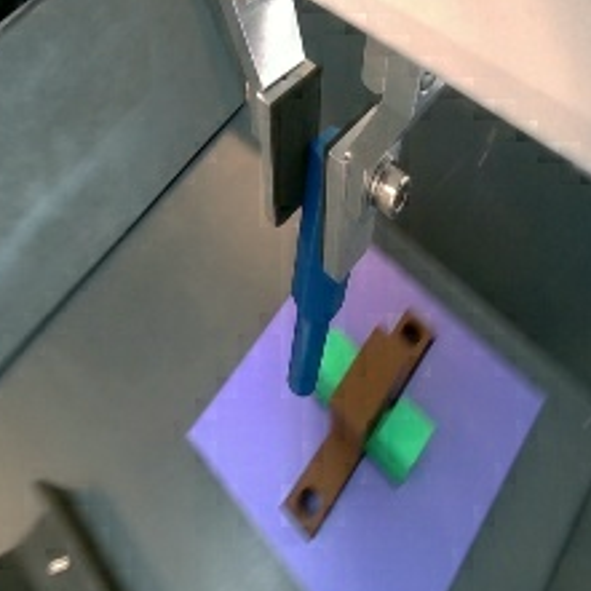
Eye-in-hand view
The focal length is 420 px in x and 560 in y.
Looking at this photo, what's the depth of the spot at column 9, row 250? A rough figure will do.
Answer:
Approximately 19 inches
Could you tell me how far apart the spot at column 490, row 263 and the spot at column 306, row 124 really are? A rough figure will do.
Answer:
Approximately 14 inches
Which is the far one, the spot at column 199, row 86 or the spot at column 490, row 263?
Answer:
The spot at column 199, row 86
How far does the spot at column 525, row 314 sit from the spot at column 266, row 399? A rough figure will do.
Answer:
Approximately 11 inches
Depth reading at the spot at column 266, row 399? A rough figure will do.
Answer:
Approximately 15 inches
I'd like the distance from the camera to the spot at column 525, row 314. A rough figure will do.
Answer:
Approximately 17 inches
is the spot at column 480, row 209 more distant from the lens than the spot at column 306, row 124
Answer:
Yes
